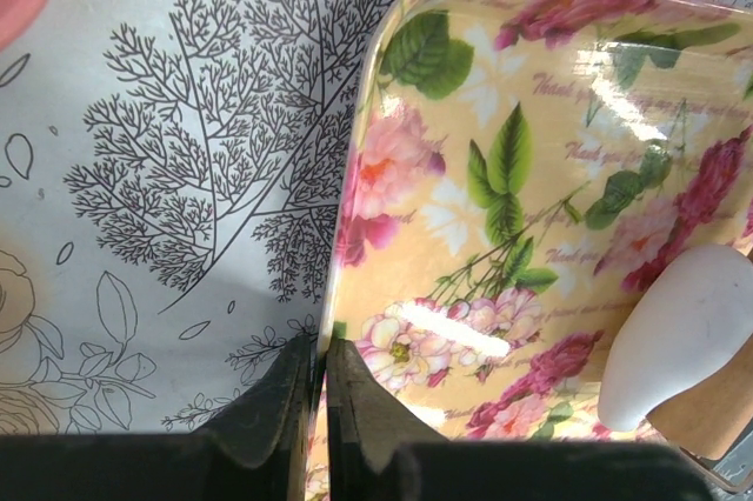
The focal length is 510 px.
Q1. After flipping this image so top swaps with bottom, is the wooden handle at pixel (702, 418) on the left or right?
A1. Right.

Q2. Swiping the wooden handle at pixel (702, 418) away from the gripper: left or right, from the camera's view?
A2. Right.

Q3. If this image were displayed normally, would the smooth white dough at pixel (688, 326) show up on the right or left half?
A3. Right.

